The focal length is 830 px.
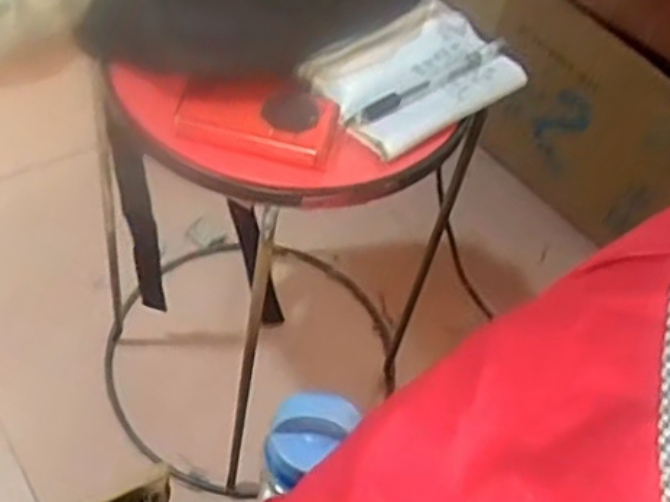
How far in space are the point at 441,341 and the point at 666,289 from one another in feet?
2.798

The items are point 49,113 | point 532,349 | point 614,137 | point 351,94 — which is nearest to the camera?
point 532,349

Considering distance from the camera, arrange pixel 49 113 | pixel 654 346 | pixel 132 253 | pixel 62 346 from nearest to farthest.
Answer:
pixel 654 346
pixel 132 253
pixel 62 346
pixel 49 113

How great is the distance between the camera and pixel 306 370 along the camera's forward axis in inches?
41.82

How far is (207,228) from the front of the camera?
3.675 feet

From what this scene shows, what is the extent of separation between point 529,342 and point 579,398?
3.2 cm

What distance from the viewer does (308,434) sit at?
710 millimetres

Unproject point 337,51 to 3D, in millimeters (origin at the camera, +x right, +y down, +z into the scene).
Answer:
(1, -150, 639)

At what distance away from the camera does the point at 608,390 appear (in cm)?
27.1

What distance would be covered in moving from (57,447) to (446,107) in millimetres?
603

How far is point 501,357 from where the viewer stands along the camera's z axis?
318 millimetres

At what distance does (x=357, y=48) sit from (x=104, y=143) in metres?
0.290

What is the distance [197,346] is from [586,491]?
80.6 cm

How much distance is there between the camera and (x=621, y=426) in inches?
10.33

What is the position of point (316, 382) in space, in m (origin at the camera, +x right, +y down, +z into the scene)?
(-0.024, 0.172, 1.069)

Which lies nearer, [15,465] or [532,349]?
[532,349]

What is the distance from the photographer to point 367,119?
0.604 metres

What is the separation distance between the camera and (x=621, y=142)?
1147 mm

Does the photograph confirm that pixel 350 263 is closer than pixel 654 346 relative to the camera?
No

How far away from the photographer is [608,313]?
0.919 ft

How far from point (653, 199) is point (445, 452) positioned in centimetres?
85.0

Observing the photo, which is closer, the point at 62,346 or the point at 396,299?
the point at 62,346

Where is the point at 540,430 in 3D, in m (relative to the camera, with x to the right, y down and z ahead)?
(0.072, 0.063, 0.294)
